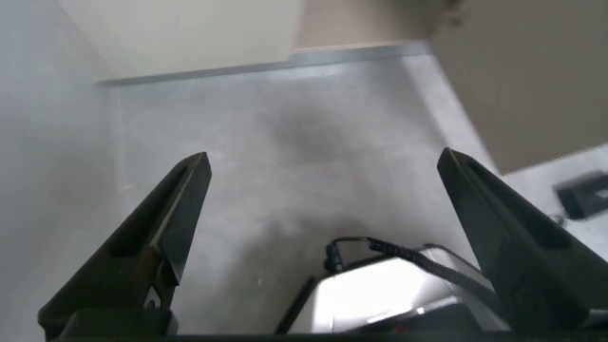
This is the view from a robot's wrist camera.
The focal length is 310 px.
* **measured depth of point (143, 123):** 710 millimeters
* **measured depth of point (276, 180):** 753 millimeters
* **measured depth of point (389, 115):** 843 millimeters
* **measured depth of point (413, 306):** 517 millimeters
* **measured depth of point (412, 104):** 867 millimeters
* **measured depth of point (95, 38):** 484 millimeters
